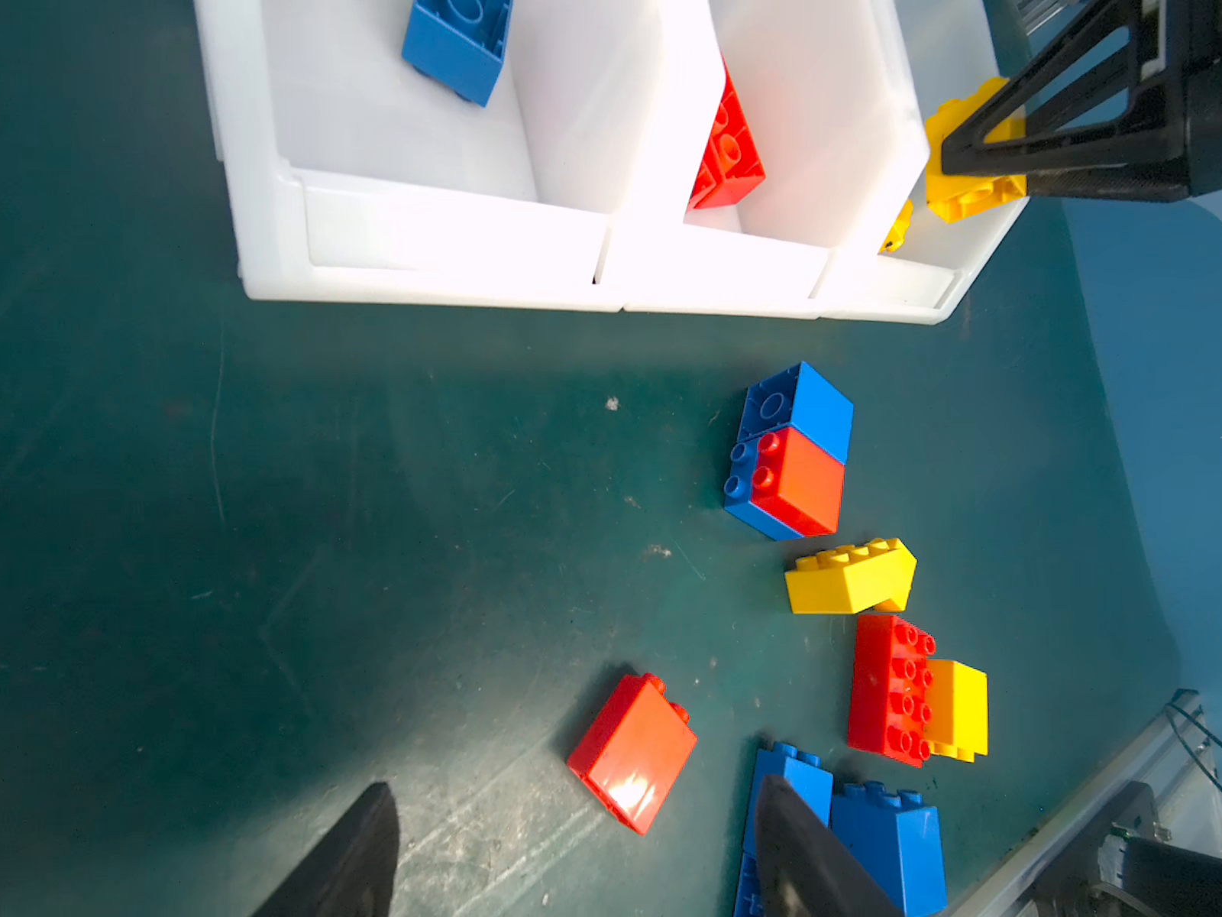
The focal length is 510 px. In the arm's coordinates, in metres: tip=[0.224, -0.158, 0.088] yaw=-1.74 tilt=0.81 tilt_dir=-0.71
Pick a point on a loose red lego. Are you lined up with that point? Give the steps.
Loose red lego: at (632, 750)
Where the gripper would land, going straight down: (446, 703)
Offset right in the image ≈ 0.063 m
Offset up in the image ≈ -0.018 m
Image right, in the arm's axes = (cos(yaw), sin(yaw)) = (cos(-1.74), sin(-1.74)) = (-0.168, -0.986)
Image up, in the arm's axes = (-sin(yaw), cos(yaw)) = (0.986, -0.168)
Move = offset right * image right + offset up * image up = 0.063 * (-0.168, -0.986) + (-0.018) * (0.986, -0.168) = (-0.028, -0.059) m
New position = tip + move = (0.224, -0.158) + (-0.028, -0.059) = (0.196, -0.217) m
Distance to move = sqrt((-0.028)^2 + (-0.059)^2) = 0.065 m
Lined up (within 0.02 m)? 0.065 >= 0.02, so no
